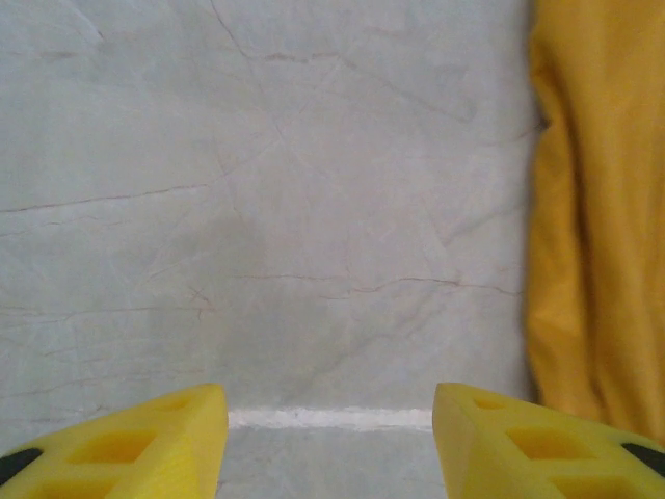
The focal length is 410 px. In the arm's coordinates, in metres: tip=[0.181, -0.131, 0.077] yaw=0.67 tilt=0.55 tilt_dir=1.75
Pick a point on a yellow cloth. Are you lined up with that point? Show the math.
Yellow cloth: pixel (596, 238)
Spot straight below the gripper: (282, 349)
Gap right in the image ≈ 0.126 m
Gap up in the image ≈ 0.040 m
Image right, in the arm's axes = (cos(yaw), sin(yaw)) = (cos(0.67), sin(0.67)) = (0.784, 0.621)
Image up, in the arm's axes = (-sin(yaw), cos(yaw)) = (-0.621, 0.784)
Move = gap right × image right + gap up × image up = 0.126 × (0.784, 0.621) + 0.040 × (-0.621, 0.784) = (0.074, 0.110) m
Goal = tip + move = (0.181, -0.131) + (0.074, 0.110) = (0.255, -0.021) m
Length of the move = √(0.074² + 0.110²) = 0.133 m
Lined up (within 0.02 m)? 0.133 ≥ 0.02, so no
